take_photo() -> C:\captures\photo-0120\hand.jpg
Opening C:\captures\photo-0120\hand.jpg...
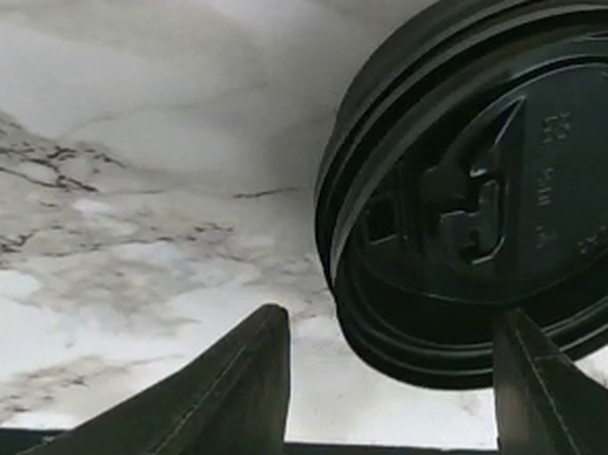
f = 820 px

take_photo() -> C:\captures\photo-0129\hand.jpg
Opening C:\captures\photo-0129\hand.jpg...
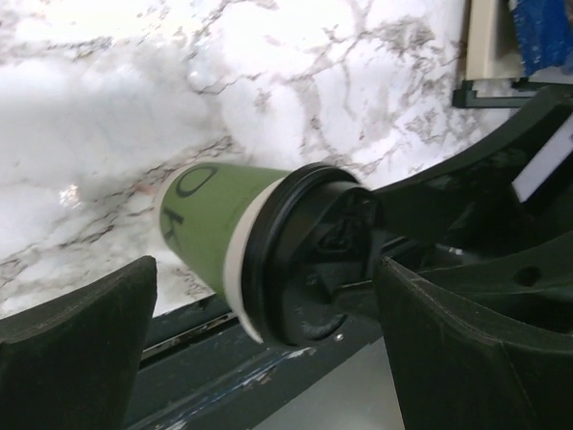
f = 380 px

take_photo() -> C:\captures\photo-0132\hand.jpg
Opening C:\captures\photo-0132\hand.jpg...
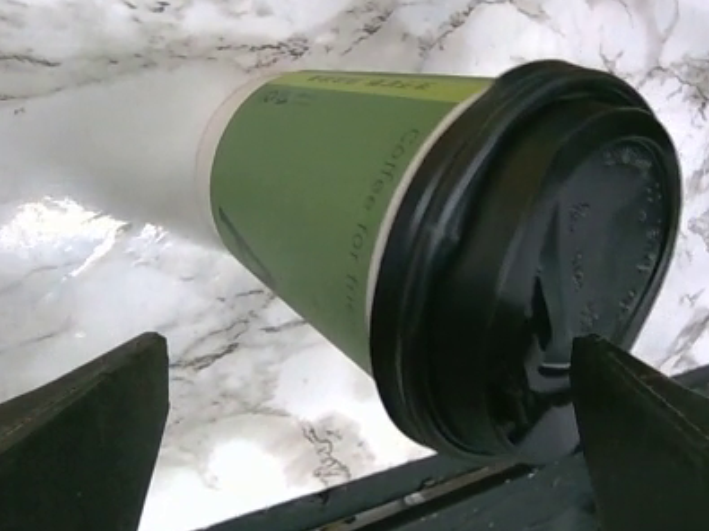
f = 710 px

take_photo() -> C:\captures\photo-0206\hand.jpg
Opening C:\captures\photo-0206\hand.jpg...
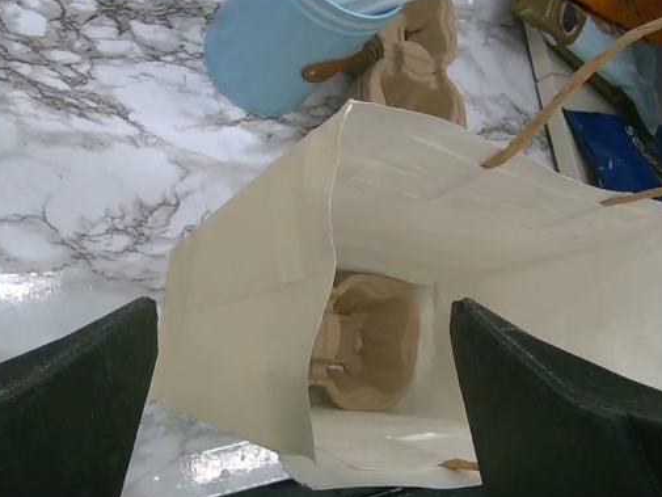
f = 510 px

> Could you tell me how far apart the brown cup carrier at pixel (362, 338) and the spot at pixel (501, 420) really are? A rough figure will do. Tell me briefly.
approx 35cm
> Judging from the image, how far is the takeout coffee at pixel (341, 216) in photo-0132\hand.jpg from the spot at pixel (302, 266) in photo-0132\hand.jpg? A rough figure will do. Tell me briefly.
Estimated: 2cm.
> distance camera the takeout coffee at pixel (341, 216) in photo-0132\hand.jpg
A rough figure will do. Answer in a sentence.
Its depth is about 14cm.
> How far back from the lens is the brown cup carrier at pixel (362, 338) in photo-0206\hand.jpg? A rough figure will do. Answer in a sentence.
The camera is 46cm from the brown cup carrier at pixel (362, 338) in photo-0206\hand.jpg.
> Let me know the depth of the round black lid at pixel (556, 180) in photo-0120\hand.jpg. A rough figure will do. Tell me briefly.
About 16cm.
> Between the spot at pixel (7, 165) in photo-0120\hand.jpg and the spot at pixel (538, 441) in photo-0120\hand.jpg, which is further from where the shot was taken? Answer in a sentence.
The spot at pixel (7, 165) in photo-0120\hand.jpg is deeper.
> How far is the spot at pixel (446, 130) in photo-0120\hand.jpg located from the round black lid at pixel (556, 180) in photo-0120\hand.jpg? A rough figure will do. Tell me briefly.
Somewhere around 3cm.
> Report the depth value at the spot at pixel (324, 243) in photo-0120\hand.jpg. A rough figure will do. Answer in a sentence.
The depth is 16cm.
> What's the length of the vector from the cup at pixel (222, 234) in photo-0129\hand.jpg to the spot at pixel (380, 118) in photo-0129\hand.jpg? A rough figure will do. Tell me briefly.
Looks like 27cm.
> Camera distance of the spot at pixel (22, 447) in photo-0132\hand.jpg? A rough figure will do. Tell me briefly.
About 9cm from the camera.
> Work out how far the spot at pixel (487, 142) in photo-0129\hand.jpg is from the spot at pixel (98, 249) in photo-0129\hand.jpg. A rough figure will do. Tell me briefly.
22cm or so.
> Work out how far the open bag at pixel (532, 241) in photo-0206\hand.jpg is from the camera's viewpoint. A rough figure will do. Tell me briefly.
Maybe 30cm.
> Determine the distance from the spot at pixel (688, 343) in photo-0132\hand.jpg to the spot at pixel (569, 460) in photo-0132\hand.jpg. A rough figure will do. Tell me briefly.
Just about 14cm.
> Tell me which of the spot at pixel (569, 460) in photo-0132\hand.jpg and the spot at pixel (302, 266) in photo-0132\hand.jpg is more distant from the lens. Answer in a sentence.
The spot at pixel (569, 460) in photo-0132\hand.jpg, it's more distant.
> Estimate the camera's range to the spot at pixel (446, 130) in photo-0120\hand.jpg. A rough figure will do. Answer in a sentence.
I'd estimate 15cm.
